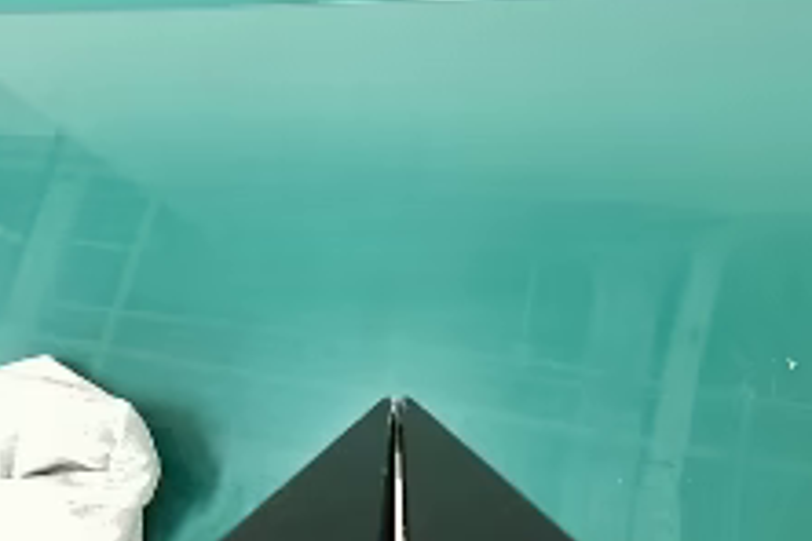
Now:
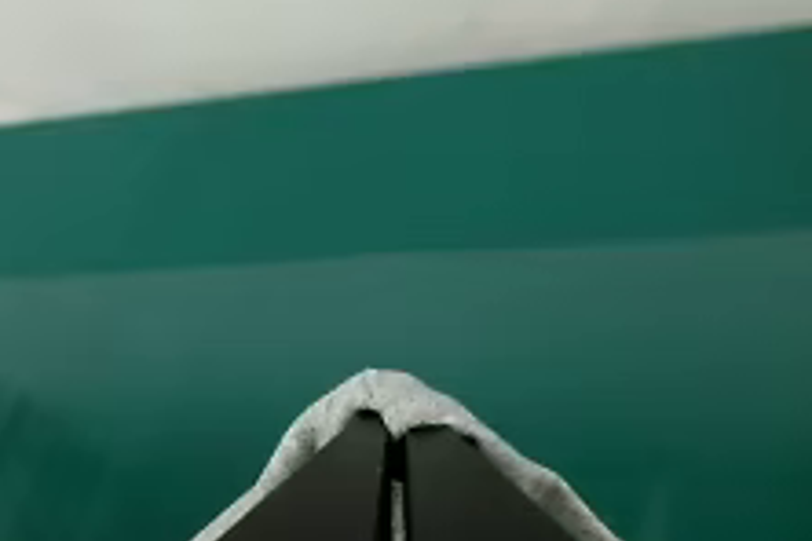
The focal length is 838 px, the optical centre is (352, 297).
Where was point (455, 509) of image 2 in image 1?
on the gripper
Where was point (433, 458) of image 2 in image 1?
on the gripper
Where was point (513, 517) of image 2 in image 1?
on the gripper
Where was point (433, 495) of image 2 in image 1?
on the gripper
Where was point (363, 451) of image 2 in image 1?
on the gripper
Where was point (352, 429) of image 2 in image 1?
on the gripper
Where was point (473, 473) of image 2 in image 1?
on the gripper
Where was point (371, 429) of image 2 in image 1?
on the gripper
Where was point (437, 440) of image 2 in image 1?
on the gripper
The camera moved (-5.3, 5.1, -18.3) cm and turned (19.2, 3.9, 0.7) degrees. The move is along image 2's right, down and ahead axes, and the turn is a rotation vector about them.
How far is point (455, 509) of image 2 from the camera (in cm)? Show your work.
In image 1: it moves with the camera, so can't triangulate
Estimated depth ~ 11.5 cm
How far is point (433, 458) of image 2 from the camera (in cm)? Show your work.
In image 1: it moves with the camera, so can't triangulate
Estimated depth ~ 13.5 cm
